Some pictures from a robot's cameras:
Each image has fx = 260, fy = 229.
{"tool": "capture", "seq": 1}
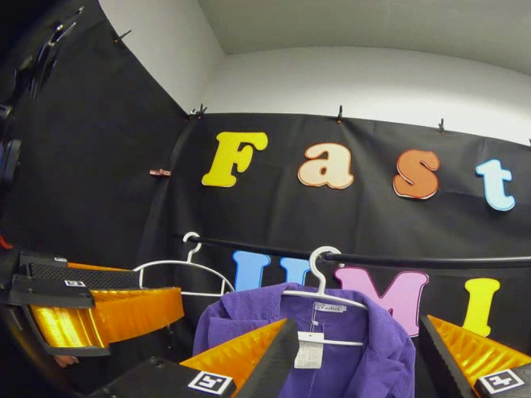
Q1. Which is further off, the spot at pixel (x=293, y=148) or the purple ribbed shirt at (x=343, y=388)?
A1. the spot at pixel (x=293, y=148)

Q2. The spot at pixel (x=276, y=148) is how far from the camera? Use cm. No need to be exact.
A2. 115 centimetres

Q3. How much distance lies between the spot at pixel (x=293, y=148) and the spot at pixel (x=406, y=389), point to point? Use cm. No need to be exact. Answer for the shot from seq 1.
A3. 107 centimetres

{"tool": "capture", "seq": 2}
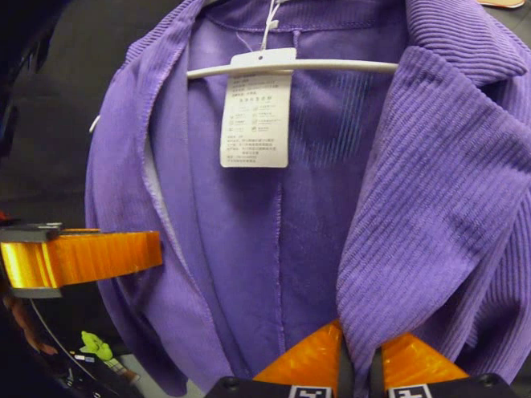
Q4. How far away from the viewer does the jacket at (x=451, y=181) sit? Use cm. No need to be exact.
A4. 7 centimetres

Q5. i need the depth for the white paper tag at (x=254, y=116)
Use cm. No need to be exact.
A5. 16 centimetres

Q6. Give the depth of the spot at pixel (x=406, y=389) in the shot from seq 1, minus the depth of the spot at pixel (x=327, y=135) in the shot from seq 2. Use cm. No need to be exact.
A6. 14 centimetres

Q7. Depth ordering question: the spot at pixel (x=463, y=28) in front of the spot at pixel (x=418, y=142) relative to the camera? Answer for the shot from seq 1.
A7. no

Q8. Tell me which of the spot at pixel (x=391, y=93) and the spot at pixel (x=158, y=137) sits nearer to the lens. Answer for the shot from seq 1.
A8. the spot at pixel (x=158, y=137)

